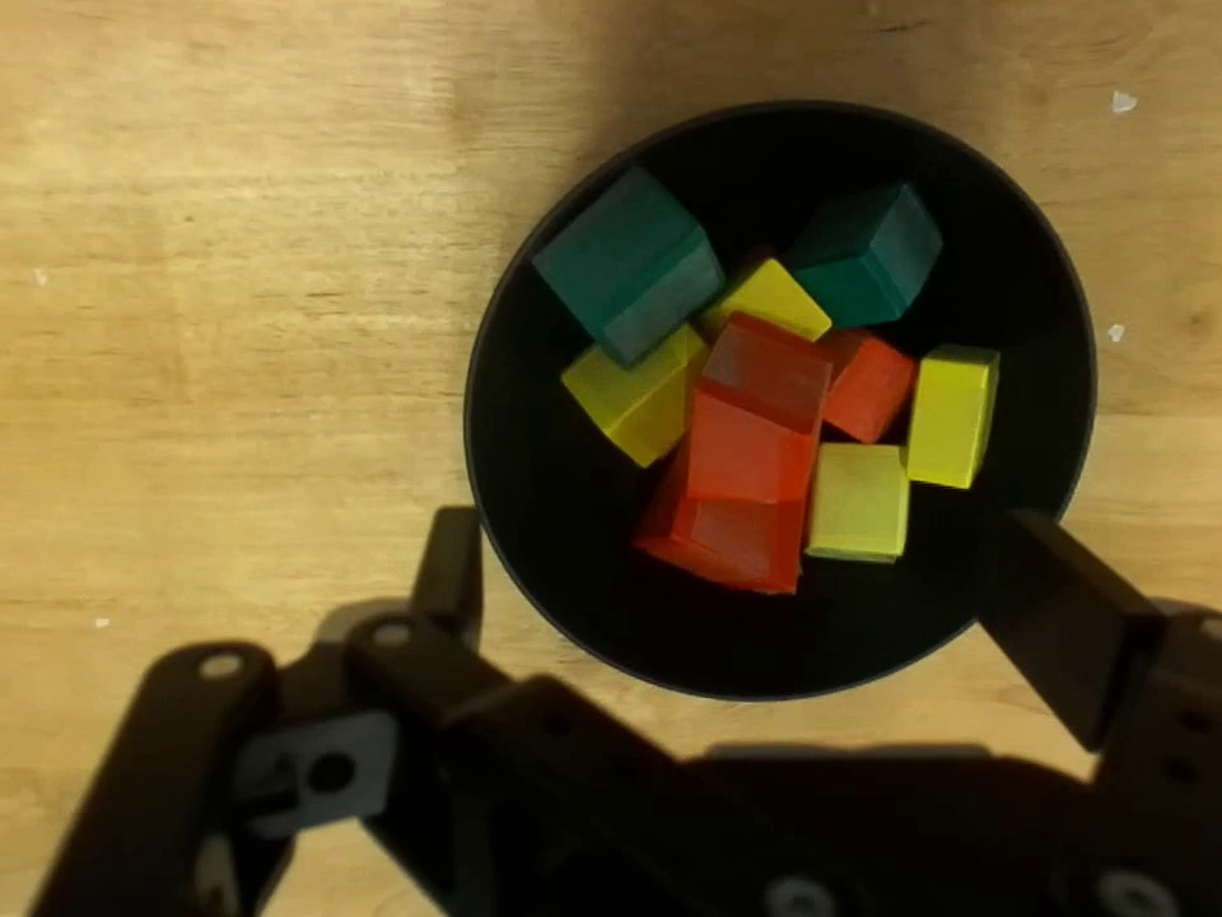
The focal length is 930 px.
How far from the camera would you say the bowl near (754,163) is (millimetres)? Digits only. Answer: 276
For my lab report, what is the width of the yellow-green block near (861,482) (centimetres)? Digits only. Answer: 2.9
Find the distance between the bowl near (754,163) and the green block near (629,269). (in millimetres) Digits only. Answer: 61
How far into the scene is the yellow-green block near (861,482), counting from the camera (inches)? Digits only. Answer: 11.4
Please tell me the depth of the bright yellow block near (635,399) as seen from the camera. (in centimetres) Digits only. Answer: 28.0
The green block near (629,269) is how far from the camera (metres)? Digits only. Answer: 0.248
